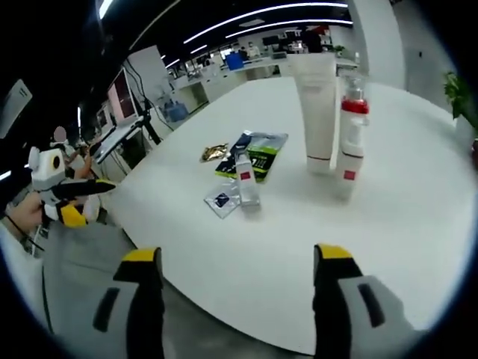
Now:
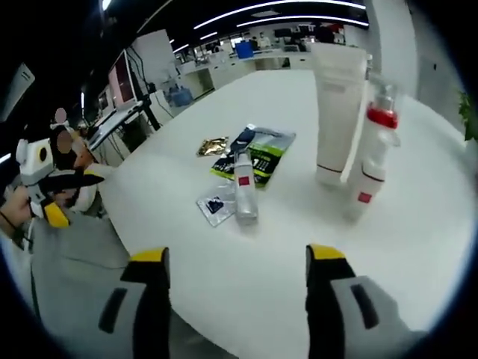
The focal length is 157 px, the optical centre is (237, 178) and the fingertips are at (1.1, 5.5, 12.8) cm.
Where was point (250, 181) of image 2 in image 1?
[250, 175]
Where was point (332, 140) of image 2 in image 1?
[317, 134]
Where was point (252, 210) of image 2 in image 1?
[255, 198]
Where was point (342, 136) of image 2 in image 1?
[325, 129]
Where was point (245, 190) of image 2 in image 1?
[247, 183]
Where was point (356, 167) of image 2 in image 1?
[340, 153]
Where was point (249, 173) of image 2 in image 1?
[249, 168]
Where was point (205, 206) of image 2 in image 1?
[213, 201]
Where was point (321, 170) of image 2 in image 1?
[311, 160]
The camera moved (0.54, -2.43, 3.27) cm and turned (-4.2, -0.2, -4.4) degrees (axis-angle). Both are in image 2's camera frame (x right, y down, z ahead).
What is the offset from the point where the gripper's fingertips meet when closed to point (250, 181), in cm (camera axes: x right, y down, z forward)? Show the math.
Same point in image 1: (250, 175)
Lens distortion: small
With the camera's turn undone = (250, 175) rotated by (4.2, 0.2, 4.4) degrees = (251, 164)
Shift in y = 164 − 181 = -17 px
Pixels from centre = 164 − 178 = -14 px
Depth = (focal length × move down − pixels from centre × move ahead) ÷ shift = (157 × (-2.43) − (-14) × 3.27) ÷ (-17) = (-381.51 − (-45.78)) ÷ (-17) = -335.73 ÷ (-17) = 19.7 cm
Right of the camera = (x − centre x) × depth ÷ focal length = (250 − 237) × 19.7 ÷ 157 = 1.6 cm
Down from the camera = (y − centre y) × depth ÷ focal length = (181 − 178) × 19.7 ÷ 157 = 0.4 cm
Offset = (right, down, depth) − fingertips = (1.6, 0.4, 19.7) − (1.1, 5.5, 12.8) = (0.5, -5.1, 6.9) cm
Between the fingers? no
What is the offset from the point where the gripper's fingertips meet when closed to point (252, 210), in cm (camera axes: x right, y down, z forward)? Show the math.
Same point in image 1: (255, 198)
Lens distortion: small
With the camera's turn undone = (255, 198) rotated by (4.2, 0.2, 4.4) degrees = (254, 188)
Shift in y = 188 − 210 = -22 px
Pixels from centre = 188 − 178 = 10 px
Depth = (focal length × move down − pixels from centre × move ahead) ÷ shift = (157 × (-2.43) − 10 × 3.27) ÷ (-22) = (-381.51 − 32.7) ÷ (-22) = -414.21 ÷ (-22) = 18.8 cm
Right of the camera = (x − centre x) × depth ÷ focal length = (252 − 237) × 18.8 ÷ 157 = 1.8 cm
Down from the camera = (y − centre y) × depth ÷ focal length = (210 − 178) × 18.8 ÷ 157 = 3.8 cm
Offset = (right, down, depth) − fingertips = (1.8, 3.8, 18.8) − (1.1, 5.5, 12.8) = (0.7, -1.7, 6.0) cm
Between the fingers? no
